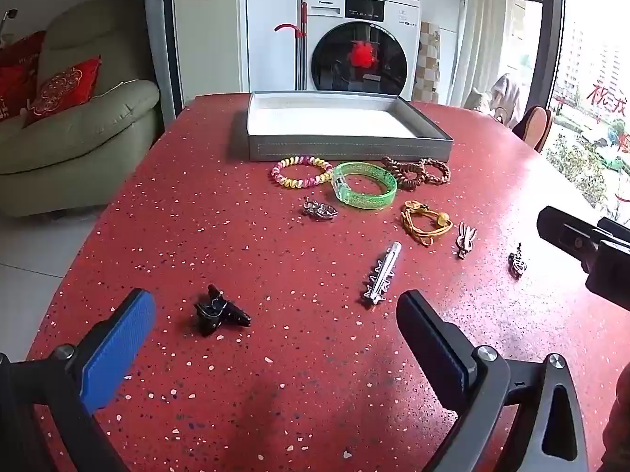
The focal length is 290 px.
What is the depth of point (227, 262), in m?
0.233
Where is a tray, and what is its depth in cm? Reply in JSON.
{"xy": [342, 125], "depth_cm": 44.9}
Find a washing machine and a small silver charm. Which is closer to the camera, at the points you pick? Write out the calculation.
Washing machine: at (363, 37), depth ~ 116.3 cm
Small silver charm: at (316, 210), depth ~ 27.5 cm
Depths: 27.5 < 116.3
Answer: small silver charm
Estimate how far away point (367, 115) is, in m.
0.496
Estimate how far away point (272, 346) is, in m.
0.175
